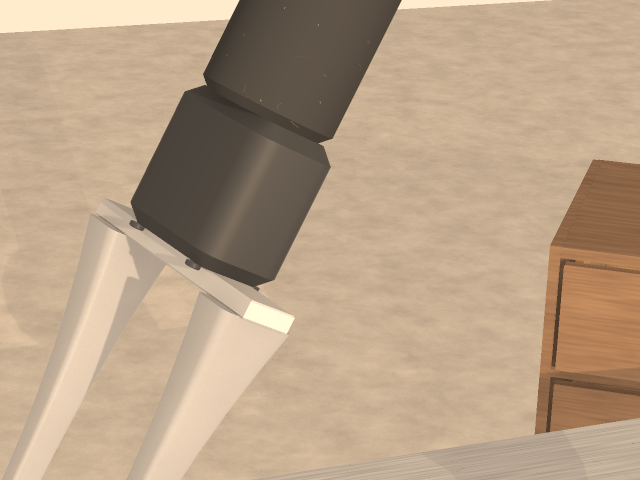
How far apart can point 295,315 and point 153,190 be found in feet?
8.638

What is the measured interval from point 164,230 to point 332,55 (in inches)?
2.86

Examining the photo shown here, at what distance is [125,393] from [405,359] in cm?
45.3

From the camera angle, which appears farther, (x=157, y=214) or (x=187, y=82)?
(x=187, y=82)

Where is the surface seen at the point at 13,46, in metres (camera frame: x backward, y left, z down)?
(-4.853, 0.758, -0.479)

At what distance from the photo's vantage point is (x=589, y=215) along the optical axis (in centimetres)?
187.3

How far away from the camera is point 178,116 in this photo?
1.955 feet

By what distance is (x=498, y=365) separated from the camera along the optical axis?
10.027 feet

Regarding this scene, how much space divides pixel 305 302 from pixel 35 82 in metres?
1.486

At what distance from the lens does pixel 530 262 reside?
11.510 ft

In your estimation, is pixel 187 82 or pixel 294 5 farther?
pixel 187 82

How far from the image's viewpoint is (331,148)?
4.130 metres

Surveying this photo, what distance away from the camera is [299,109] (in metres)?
0.572

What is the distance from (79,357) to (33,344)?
8.135 ft

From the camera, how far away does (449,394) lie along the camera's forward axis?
9.657ft

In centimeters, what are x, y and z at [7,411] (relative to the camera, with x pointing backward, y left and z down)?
(-282.6, 45.0, 24.7)

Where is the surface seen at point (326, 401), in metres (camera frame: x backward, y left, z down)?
(-2.902, -0.010, 0.239)

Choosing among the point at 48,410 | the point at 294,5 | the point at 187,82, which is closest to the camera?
the point at 294,5

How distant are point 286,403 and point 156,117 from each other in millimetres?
1532

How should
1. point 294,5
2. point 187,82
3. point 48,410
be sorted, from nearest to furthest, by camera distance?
1. point 294,5
2. point 48,410
3. point 187,82

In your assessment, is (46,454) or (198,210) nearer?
(198,210)

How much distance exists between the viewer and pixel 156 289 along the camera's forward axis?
3311 mm

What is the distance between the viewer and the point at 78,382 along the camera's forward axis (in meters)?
0.620
